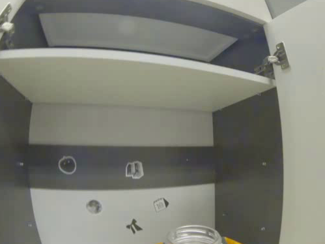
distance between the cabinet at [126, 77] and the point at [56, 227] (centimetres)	43.7
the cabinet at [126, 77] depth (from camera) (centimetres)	36.1
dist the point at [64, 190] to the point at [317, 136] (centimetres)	54.4
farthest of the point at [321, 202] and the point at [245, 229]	point at [245, 229]
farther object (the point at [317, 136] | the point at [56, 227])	point at [56, 227]
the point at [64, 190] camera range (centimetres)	44.4
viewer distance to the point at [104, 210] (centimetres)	46.1
